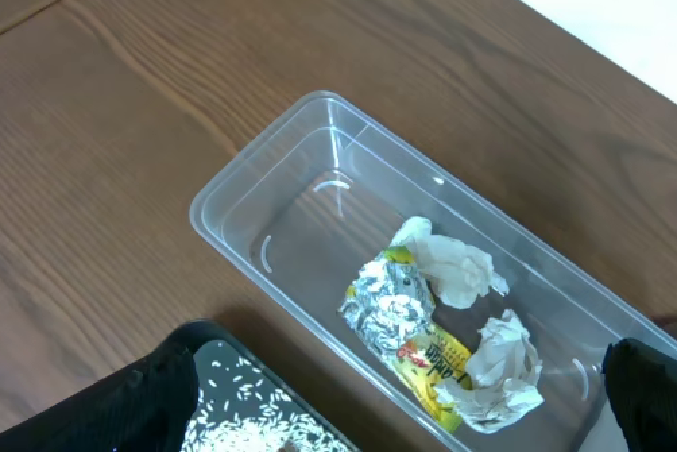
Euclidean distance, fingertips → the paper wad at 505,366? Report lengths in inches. 9.8 in.
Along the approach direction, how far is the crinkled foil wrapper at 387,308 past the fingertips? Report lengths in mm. 182 mm.
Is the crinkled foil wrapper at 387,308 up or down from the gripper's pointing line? Down.
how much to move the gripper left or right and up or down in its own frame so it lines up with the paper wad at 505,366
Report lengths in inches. Right 3.1 in; down 6.7 in.
